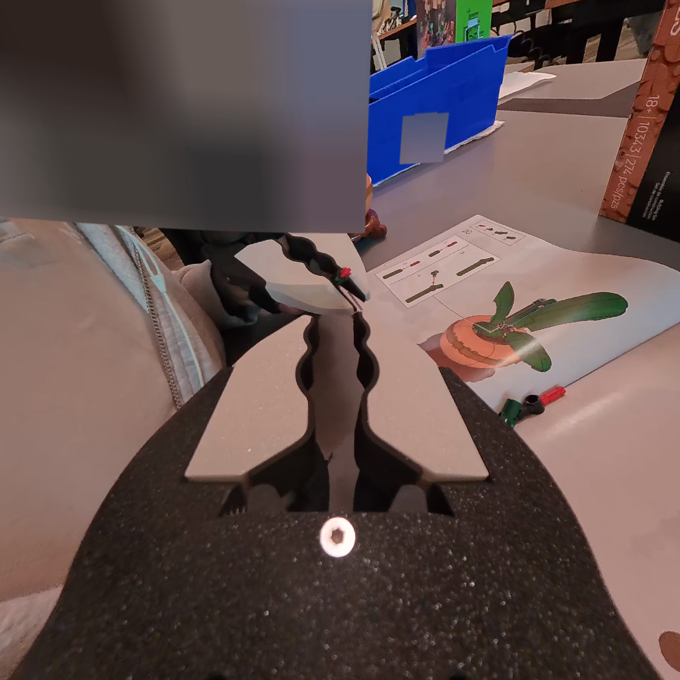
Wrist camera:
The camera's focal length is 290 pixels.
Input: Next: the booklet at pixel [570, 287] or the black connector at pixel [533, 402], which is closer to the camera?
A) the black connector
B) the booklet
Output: A) the black connector
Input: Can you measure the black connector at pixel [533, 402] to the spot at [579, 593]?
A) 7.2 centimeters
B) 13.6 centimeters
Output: B) 13.6 centimeters
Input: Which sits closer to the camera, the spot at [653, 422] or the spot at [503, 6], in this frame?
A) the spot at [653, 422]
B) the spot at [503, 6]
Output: A) the spot at [653, 422]
